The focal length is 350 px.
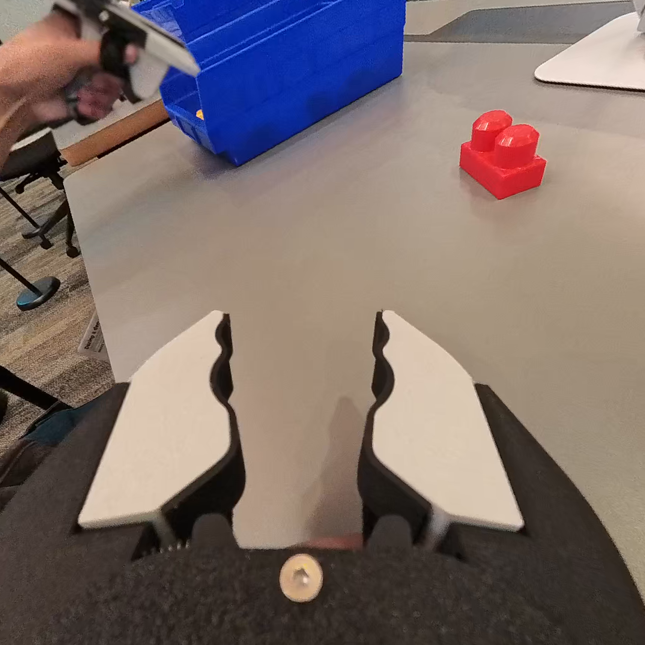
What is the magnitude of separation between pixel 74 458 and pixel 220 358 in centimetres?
4.1

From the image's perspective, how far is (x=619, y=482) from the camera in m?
0.140

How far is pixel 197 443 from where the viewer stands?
71 millimetres

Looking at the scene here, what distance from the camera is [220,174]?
43.9 cm

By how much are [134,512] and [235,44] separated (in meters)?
0.659

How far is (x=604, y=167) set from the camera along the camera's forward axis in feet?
0.876

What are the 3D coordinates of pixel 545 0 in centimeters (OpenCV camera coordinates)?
(31.2, -45.2, 53.0)

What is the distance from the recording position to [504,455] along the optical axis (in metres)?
0.072

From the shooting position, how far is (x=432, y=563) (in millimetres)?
50

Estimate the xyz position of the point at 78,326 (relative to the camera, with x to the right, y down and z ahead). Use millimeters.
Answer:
(-1152, 24, 1558)

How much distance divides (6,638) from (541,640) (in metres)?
0.070

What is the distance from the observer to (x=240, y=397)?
0.210m

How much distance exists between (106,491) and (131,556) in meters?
0.015

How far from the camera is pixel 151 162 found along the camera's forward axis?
536 millimetres

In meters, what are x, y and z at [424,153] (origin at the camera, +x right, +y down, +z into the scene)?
(0.095, -0.160, 0.345)

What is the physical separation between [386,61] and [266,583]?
22.30 inches

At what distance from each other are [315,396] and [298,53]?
15.56 inches

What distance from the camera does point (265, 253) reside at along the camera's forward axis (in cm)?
30.3
